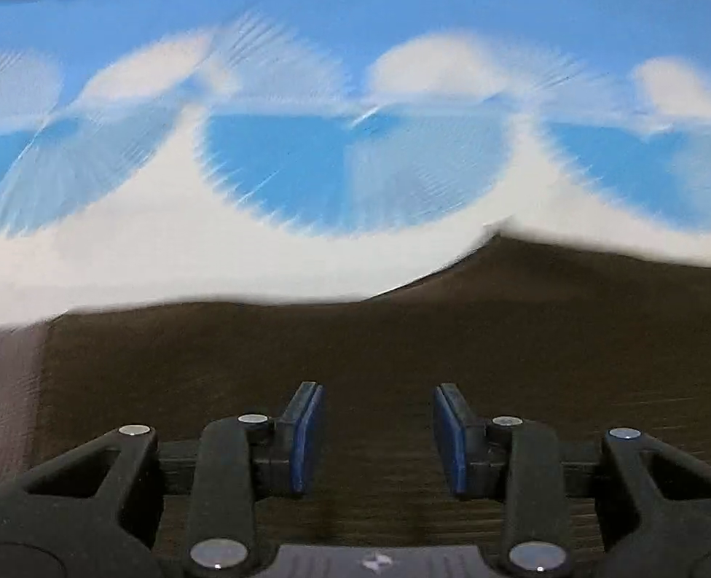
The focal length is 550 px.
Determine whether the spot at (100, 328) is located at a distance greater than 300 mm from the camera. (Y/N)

N.

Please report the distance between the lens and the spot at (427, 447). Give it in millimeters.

244 mm.

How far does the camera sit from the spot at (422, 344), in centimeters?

27.7 cm.

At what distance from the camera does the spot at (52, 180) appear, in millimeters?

394 mm.

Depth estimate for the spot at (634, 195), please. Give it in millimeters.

411 mm.

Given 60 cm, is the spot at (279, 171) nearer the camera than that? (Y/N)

Y.

